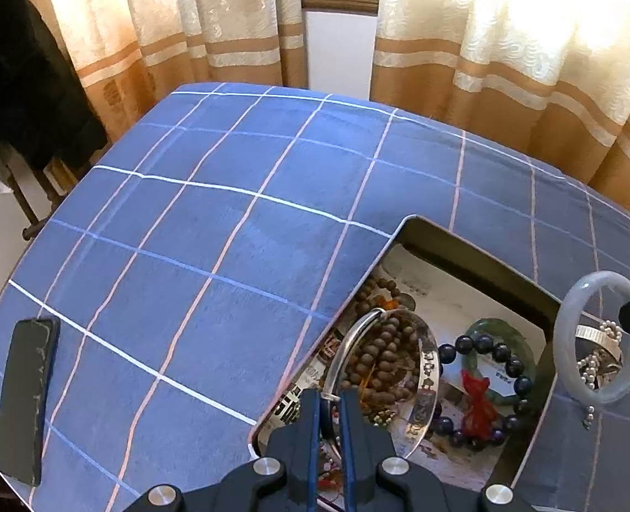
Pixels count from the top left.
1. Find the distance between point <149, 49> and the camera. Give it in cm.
69.7 cm.
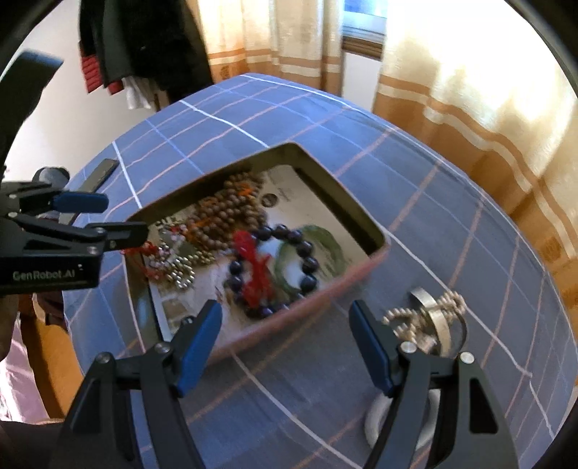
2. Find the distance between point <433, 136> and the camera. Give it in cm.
45.0 cm.
